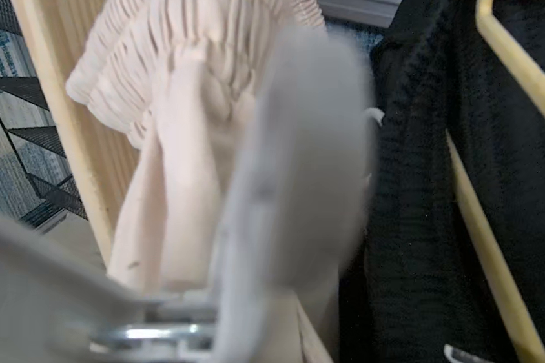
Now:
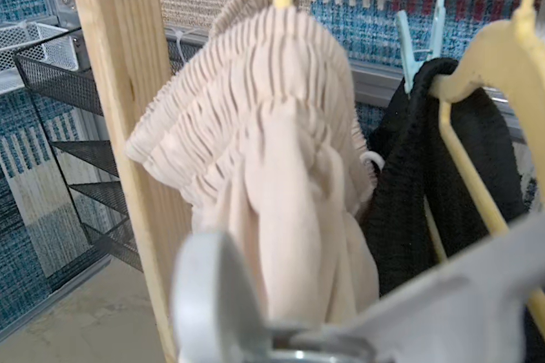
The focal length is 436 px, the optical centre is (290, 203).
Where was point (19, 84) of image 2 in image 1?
out of view
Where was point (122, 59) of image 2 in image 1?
out of view
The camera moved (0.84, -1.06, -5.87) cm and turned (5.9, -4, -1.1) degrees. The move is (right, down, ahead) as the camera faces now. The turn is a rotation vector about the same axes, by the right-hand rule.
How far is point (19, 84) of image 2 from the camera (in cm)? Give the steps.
Match in image 1: out of view, so can't triangulate
Estimated depth ~ 57.3 cm
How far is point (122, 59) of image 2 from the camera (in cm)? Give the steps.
Match in image 1: out of view, so can't triangulate
Estimated depth ~ 24.1 cm
